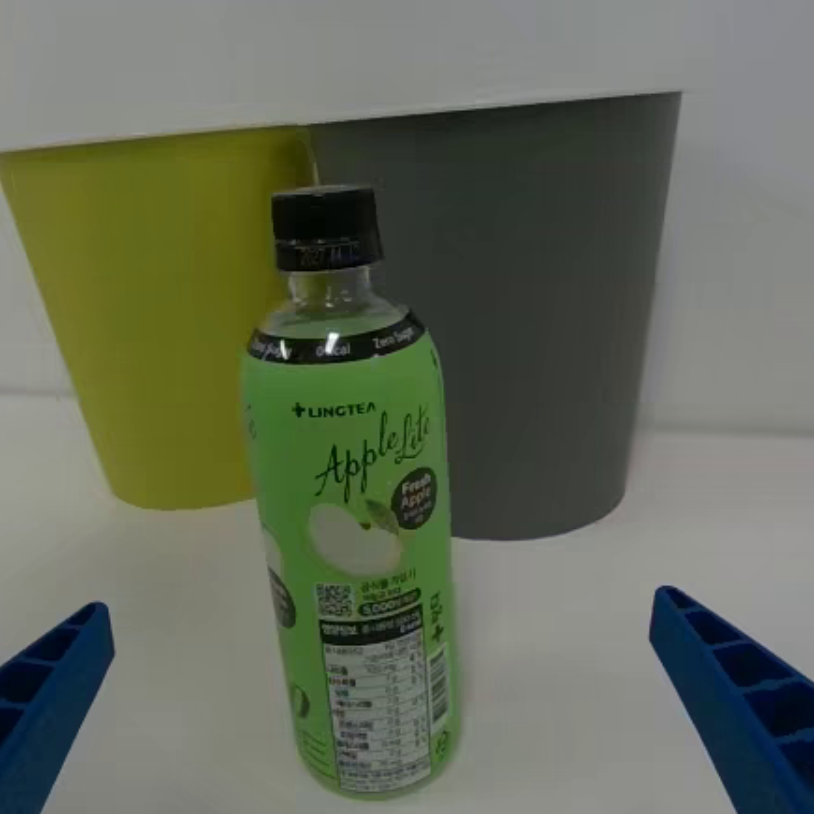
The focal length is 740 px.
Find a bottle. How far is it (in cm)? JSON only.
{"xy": [343, 408], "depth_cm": 20.3}
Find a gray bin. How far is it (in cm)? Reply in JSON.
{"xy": [534, 266], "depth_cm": 34.4}
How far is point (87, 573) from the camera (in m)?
0.413
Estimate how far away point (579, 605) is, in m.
0.353
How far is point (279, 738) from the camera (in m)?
0.290
